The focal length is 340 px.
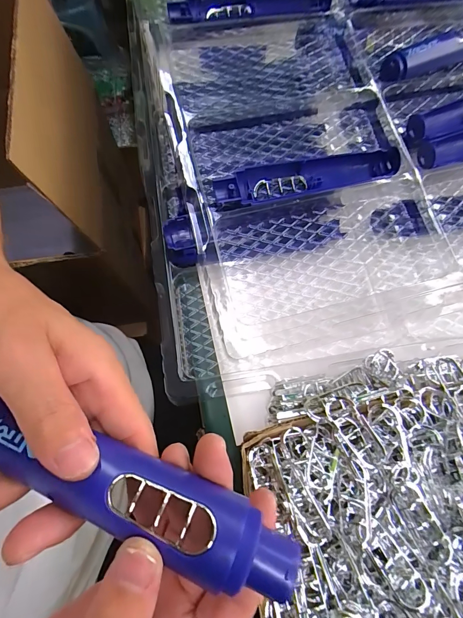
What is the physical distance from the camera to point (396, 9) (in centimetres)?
37.7

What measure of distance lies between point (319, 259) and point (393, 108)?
0.189 meters

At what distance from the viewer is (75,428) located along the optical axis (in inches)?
5.91

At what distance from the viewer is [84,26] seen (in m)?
1.122

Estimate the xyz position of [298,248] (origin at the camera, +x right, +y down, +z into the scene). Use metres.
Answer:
(0.063, -0.057, 0.315)

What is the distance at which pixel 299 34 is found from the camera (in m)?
0.366

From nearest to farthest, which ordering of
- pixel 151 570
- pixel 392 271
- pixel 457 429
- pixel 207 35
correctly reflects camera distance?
pixel 151 570, pixel 457 429, pixel 392 271, pixel 207 35

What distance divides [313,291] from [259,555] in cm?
21.0

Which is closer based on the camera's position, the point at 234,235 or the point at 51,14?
the point at 234,235

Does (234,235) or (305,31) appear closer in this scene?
(234,235)

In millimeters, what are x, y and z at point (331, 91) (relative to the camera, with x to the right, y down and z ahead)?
(105, -229, 354)

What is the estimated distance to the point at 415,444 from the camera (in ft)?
0.812

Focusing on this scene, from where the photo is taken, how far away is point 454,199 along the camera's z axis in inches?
12.91

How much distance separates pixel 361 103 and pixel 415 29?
0.450ft

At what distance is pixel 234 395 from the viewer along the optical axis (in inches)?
11.76

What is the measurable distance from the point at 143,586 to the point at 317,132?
1.238 ft

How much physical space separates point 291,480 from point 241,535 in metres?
0.109

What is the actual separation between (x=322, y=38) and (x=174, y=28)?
161mm

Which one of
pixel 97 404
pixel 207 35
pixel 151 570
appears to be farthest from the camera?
pixel 207 35

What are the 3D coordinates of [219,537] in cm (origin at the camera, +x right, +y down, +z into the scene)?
(-0.5, 10.0, 14.7)

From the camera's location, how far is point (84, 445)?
149 mm

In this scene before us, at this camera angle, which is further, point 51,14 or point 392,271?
point 51,14

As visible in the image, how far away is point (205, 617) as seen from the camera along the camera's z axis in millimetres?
154
